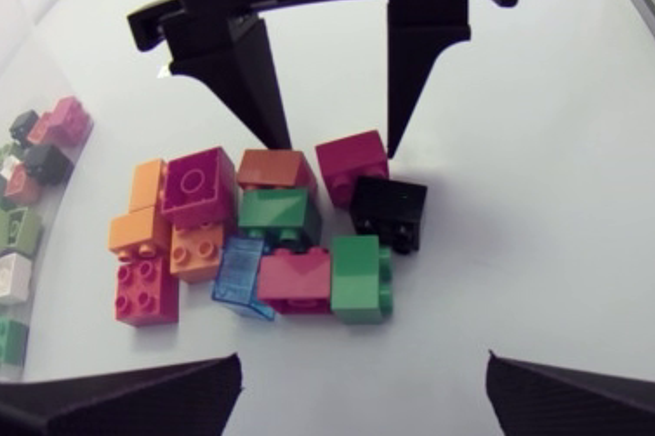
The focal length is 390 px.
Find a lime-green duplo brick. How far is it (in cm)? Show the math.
Position in the image: (362, 257)
Endpoints: (332, 280), (391, 280)
Span in the image = 391 - 332 = 59 px
True span ≈ 2.6 cm
Depth = focal length · true span / span in the image = 390 · 2.6 / 59 = 17.2 cm
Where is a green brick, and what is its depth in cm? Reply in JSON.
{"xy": [25, 224], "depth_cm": 20.2}
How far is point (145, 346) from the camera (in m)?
0.193
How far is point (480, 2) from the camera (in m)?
0.257
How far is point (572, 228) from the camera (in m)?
0.186
